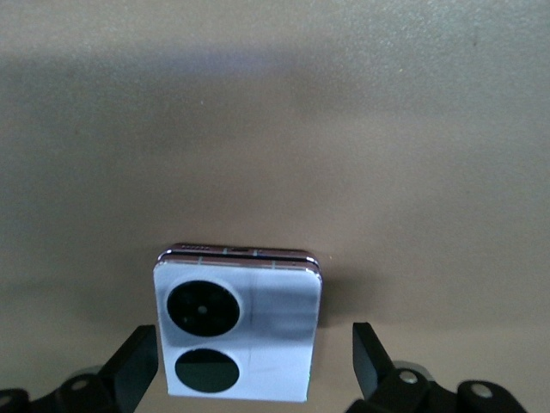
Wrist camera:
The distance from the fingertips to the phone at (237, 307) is 0.030 m.
